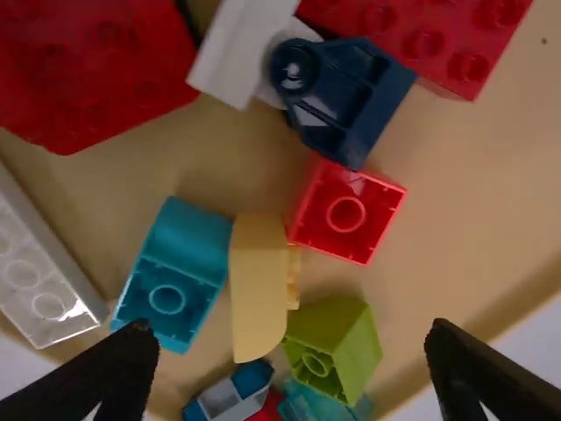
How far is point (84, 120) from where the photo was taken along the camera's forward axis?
101mm

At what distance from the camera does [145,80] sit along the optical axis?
97 mm

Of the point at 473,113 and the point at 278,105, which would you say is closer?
the point at 278,105

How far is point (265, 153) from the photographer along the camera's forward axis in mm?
132

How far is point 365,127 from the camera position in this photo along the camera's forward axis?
0.327 ft

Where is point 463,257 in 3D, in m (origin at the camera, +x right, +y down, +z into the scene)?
(0.078, 0.020, 0.152)

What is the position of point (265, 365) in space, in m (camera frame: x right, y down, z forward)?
(-0.011, 0.074, 0.167)

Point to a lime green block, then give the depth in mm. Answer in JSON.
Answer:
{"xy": [338, 343], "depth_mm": 136}

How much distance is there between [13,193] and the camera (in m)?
0.125

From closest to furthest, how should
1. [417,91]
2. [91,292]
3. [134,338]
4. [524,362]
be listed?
[134,338]
[417,91]
[91,292]
[524,362]

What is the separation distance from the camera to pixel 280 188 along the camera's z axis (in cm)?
13.7

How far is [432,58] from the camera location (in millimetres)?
103

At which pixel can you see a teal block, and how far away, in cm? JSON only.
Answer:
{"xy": [172, 275], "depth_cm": 13.0}

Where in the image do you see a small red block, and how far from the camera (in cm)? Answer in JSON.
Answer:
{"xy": [347, 216], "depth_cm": 12.5}

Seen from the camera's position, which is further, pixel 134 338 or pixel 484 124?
pixel 484 124

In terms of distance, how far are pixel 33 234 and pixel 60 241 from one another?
0.46 inches

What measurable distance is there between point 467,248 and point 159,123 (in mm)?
138

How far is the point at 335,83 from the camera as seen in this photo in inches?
3.79

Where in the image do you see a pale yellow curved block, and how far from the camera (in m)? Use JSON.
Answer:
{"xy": [258, 285], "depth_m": 0.117}

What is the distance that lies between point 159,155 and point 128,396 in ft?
0.268

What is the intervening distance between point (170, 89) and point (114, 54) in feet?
0.054
